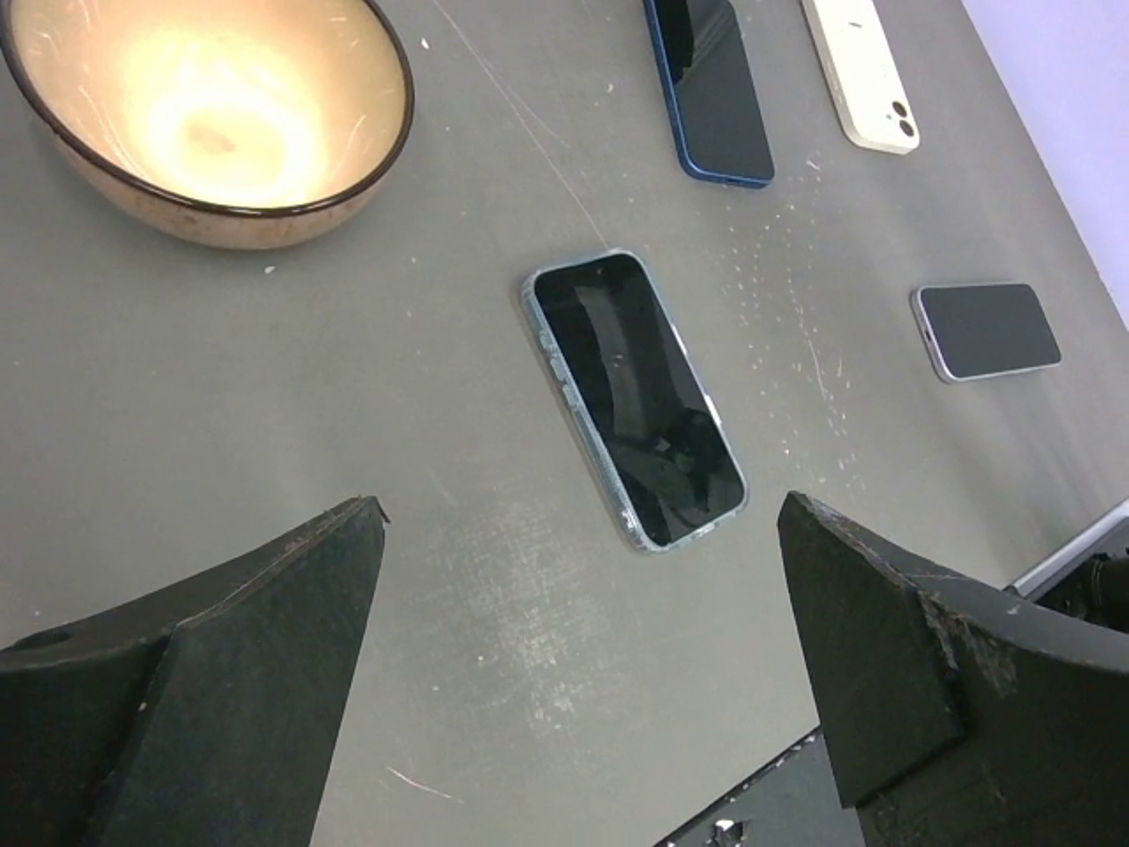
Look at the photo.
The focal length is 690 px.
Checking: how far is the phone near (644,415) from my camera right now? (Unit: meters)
about 0.342m
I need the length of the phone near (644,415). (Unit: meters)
about 0.150m
